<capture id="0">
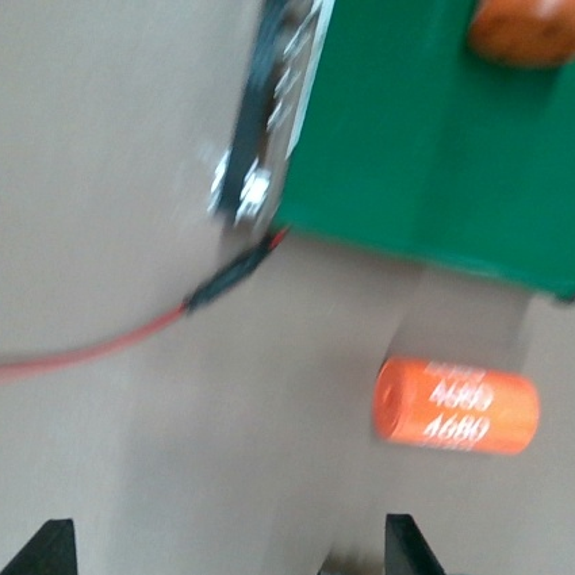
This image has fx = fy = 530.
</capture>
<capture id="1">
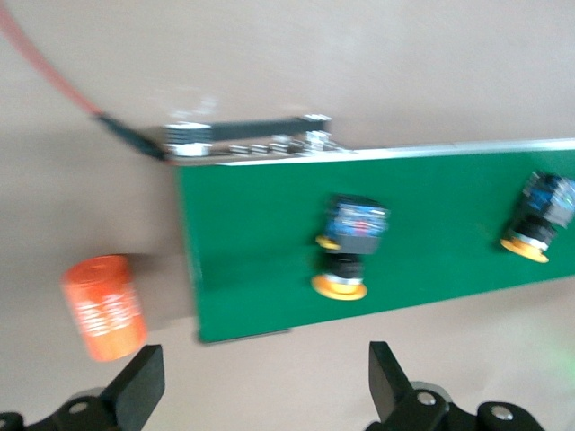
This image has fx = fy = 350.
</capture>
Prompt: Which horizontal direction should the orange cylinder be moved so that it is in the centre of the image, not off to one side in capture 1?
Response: right

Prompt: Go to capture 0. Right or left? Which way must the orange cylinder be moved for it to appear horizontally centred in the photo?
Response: left

